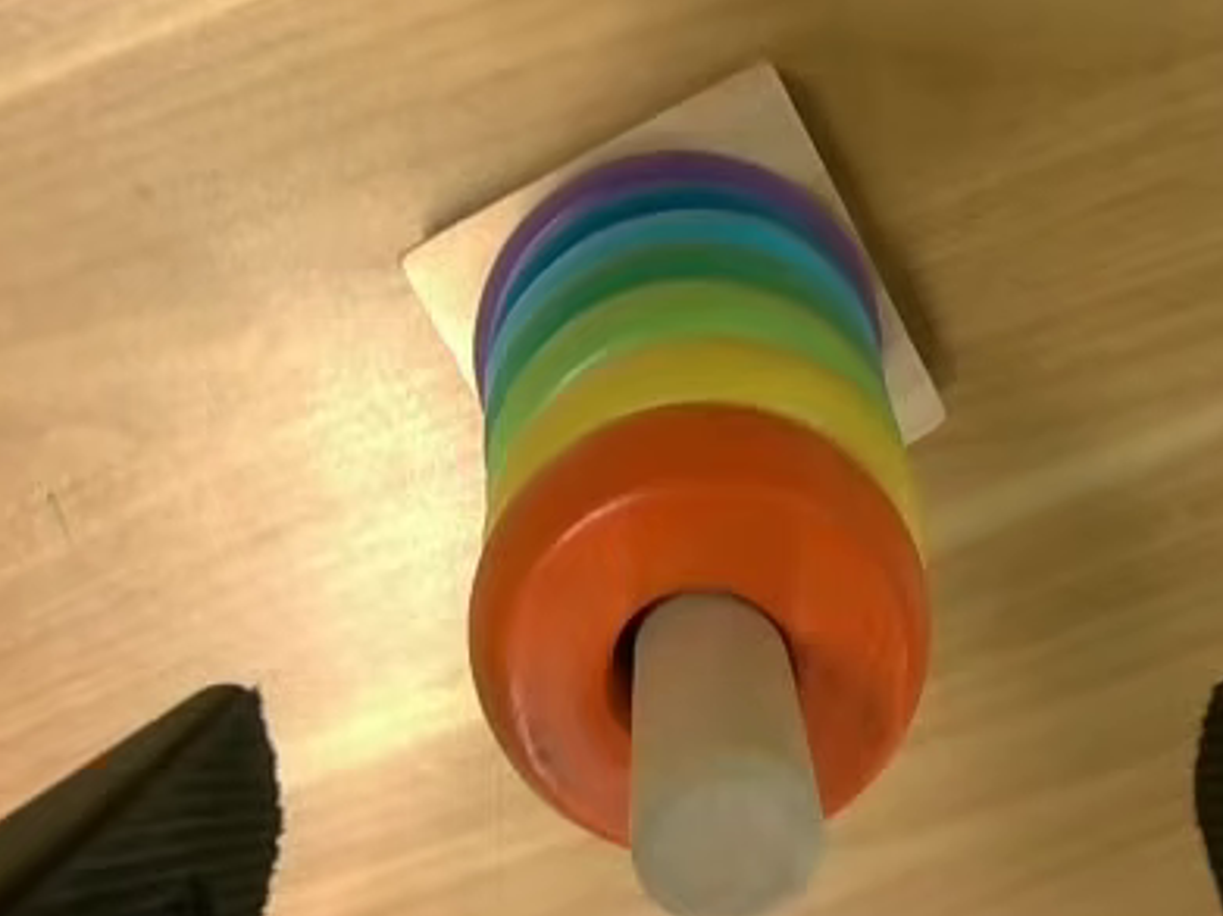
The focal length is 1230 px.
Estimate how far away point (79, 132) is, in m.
0.254
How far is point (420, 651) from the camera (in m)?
0.280
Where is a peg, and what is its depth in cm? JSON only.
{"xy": [724, 770], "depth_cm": 8.9}
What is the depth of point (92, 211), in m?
0.257
